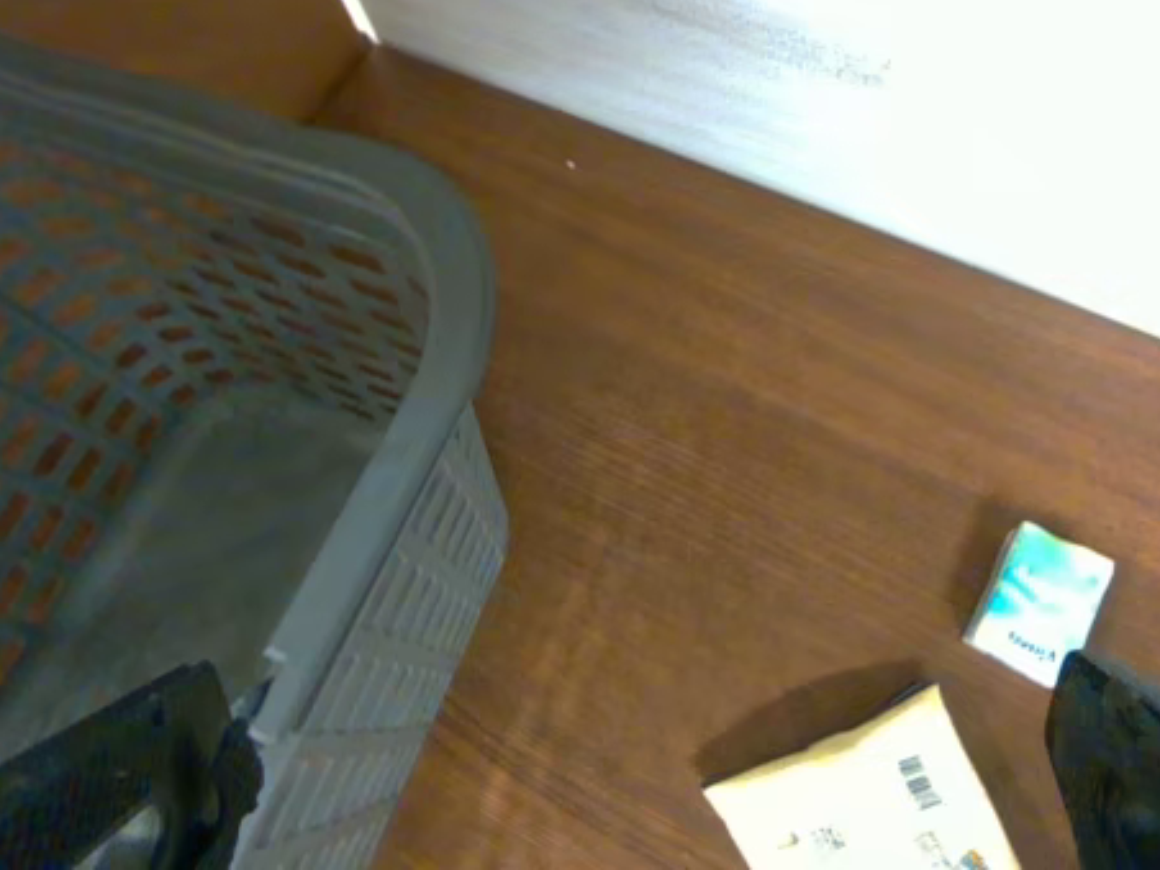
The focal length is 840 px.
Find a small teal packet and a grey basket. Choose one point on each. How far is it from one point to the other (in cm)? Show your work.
Small teal packet: at (1040, 604), depth ≈ 45.3 cm
Grey basket: at (162, 293), depth ≈ 44.1 cm
Offset across the image ≈ 50.2 cm
Depth offset = 45.3 - 44.1 = 1.2 cm
Total distance = √(offset across the image² + depth offset²) = √(50.2² + 1.2²) = 50.2 cm
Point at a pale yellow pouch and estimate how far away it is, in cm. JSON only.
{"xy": [868, 804], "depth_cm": 42.1}
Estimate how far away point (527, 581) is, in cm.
50.5
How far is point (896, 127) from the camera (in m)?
0.50
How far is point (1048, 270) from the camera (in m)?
0.54
